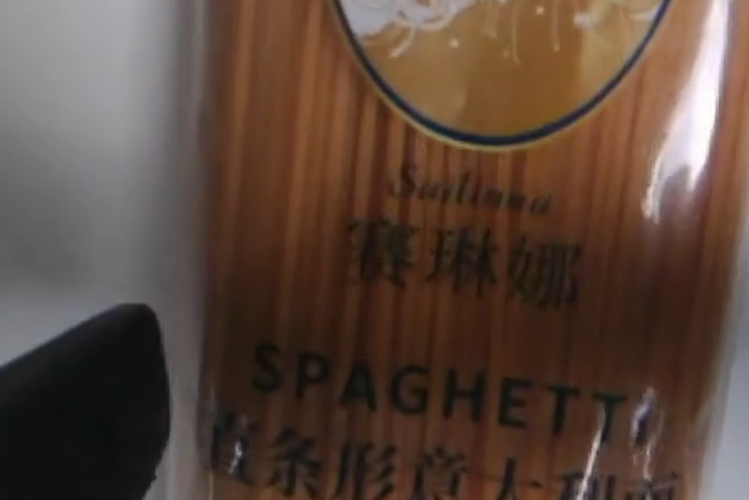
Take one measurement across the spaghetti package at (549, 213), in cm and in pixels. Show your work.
Physical size ≈ 8.5 cm
Endpoints: (205, 209), (744, 216)
Apparent size = sqrt((744 - 205)^2 + (216 - 209)^2) = 539 px
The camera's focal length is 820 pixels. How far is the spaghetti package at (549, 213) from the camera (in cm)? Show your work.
Depth = focal length * physical size / apparent size = 820 * 8.5 / 539 = 12.9 cm
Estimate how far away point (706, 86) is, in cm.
12.3
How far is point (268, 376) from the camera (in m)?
0.127
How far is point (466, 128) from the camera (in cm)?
12.0
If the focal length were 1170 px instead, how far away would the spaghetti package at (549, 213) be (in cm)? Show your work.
Depth = focal length * physical size / apparent size = 1170 * 8.5 / 539 = 18.5 cm
